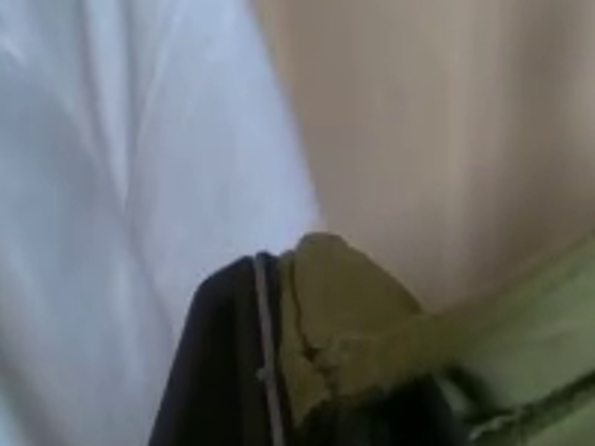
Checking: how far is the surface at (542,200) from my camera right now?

100.2 centimeters

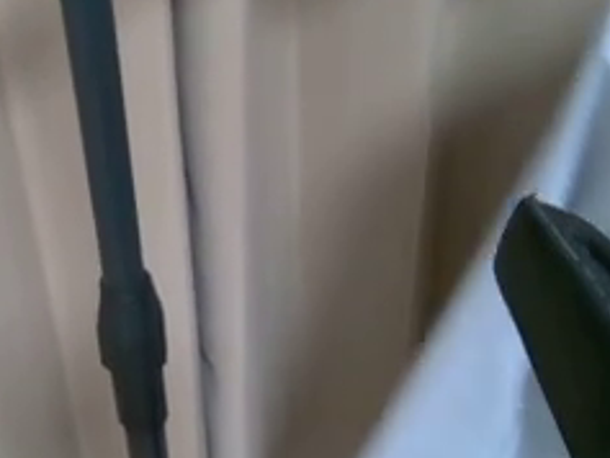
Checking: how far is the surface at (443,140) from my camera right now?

79.6 centimeters

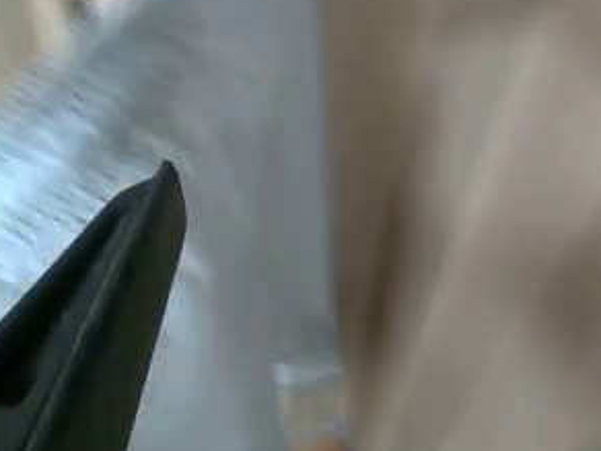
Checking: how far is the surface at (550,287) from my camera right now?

71.3 centimeters

